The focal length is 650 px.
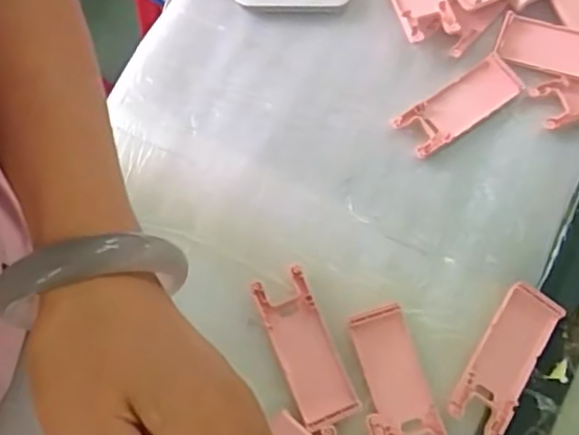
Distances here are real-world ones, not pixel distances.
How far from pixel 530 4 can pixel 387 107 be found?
0.148 meters

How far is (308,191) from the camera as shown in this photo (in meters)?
0.484

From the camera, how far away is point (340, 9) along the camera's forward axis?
1.719 feet

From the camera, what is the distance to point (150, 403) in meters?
0.206

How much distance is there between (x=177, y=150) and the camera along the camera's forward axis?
49.4 cm

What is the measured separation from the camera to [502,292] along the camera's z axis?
45.4 cm

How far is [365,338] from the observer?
0.445 m

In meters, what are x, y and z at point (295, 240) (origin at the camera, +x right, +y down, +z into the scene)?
(0.005, 0.017, 0.473)

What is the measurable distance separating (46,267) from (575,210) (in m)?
0.383

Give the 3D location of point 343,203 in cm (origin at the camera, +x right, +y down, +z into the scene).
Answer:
(4.0, -1.0, 48.1)

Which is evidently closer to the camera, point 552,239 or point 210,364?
point 210,364

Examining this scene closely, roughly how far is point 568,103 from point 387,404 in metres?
0.267

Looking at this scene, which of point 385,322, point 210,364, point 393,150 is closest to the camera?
point 210,364

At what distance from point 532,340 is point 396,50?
0.241 m

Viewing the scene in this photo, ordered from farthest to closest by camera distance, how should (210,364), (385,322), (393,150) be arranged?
(393,150), (385,322), (210,364)

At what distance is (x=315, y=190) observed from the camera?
1.589 ft

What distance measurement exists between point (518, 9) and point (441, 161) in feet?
0.483

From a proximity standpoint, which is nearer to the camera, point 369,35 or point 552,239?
point 552,239

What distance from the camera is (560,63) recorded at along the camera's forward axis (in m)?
0.499

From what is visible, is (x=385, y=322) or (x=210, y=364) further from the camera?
(x=385, y=322)

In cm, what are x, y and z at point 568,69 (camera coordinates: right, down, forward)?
(21.7, -11.5, 49.7)

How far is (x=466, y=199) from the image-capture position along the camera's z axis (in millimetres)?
479

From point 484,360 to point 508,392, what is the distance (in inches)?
0.99
